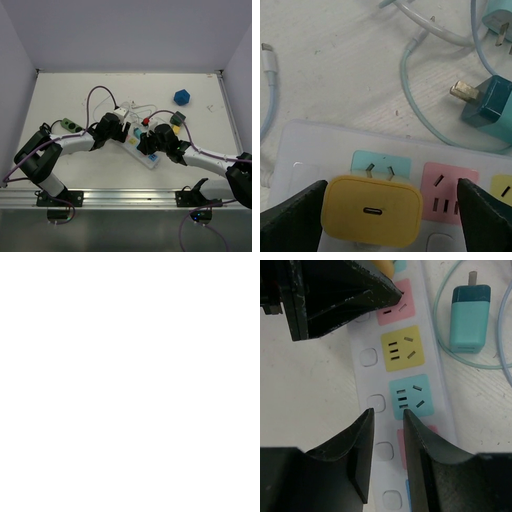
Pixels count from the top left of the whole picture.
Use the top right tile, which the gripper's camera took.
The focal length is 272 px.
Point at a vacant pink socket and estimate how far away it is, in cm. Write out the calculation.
Position in the image: (449, 192)
Opposite edges: (442, 222), (452, 165)
Size in pixels = sqrt((452 - 442)^2 + (222 - 165)^2) = 58 px
Physical size: about 3.3 cm
Depth = focal length * physical size / size in pixels = 272 * 3.3 / 58 = 15.5 cm
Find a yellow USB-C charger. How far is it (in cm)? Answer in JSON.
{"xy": [371, 209], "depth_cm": 11.6}
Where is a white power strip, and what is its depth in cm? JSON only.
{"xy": [307, 152], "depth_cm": 15.5}
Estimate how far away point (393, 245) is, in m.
0.115
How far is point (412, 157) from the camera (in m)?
0.160
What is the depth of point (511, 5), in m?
0.164
